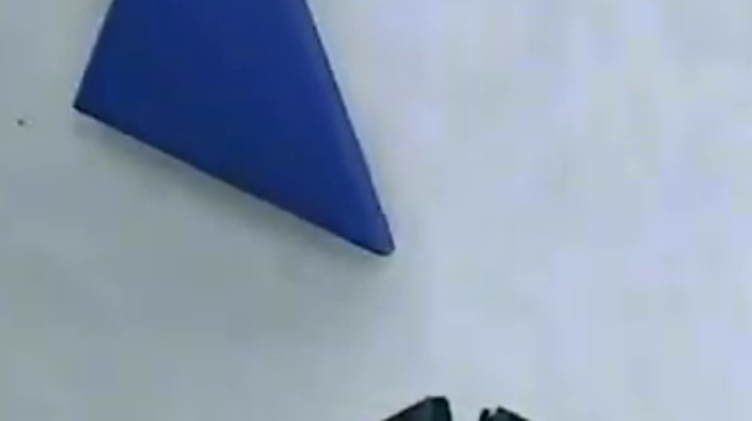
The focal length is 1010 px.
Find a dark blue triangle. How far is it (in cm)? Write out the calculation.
Position in the image: (219, 37)
Endpoints: (80, 89), (308, 5)
Span in pixels = √((308 - 80)² + (89 - 5)²) = 243 px
True span ≈ 3.3 cm
Depth = focal length × true span / span in pixels = 1010 × 3.3 / 243 = 13.7 cm
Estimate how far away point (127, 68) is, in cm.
13.6
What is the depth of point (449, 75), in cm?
14.2
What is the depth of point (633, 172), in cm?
14.4
